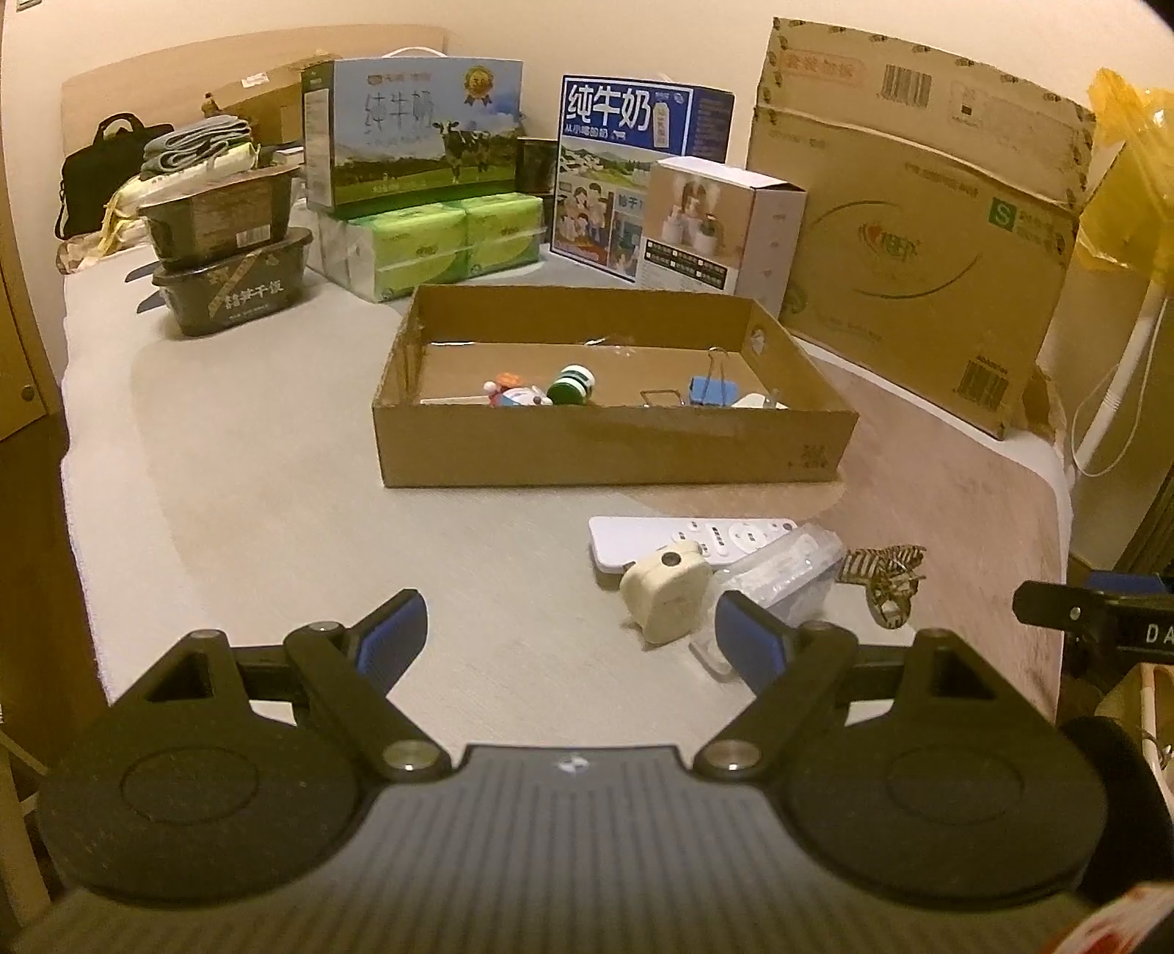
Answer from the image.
To drag the large cardboard box at (908, 241) away from the centre of the photo, which way should it be pulled, right or left?
right
In 'the green-white bottle at (574, 384) is ___ the camera than the cream gadget', which phrase, closer to or farther from, would make the sentence right?
farther from
A time-of-flight sensor at the camera times light round trips. Which gives the shorter round trip: the cream gadget or the green-white bottle at (574, 384)?
the cream gadget
